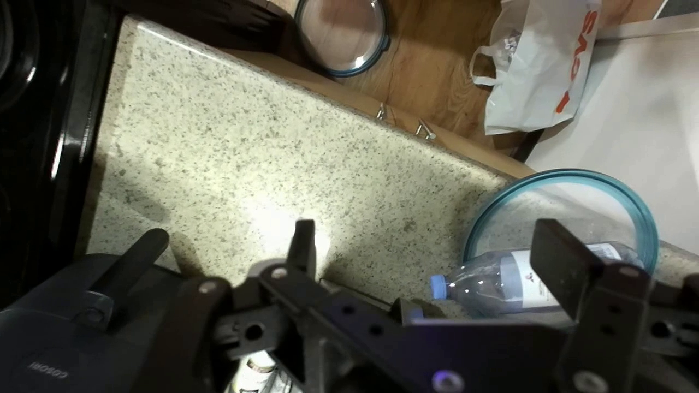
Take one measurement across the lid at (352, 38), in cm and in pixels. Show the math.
Actual size ≈ 28.4 cm
Opposite edges: (300, 38), (388, 38)
Apparent size = 388 − 300 = 88 px
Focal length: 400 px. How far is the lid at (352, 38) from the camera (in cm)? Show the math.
Depth = focal length × actual size ÷ apparent size = 400 × 28.4 ÷ 88 = 129.1 cm
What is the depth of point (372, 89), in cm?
134.5
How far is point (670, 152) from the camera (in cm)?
73.5
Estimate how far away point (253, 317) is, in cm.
11.1
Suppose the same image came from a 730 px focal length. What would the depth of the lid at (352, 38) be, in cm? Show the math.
Depth = focal length × actual size ÷ apparent size = 730 × 28.4 ÷ 88 = 235.6 cm
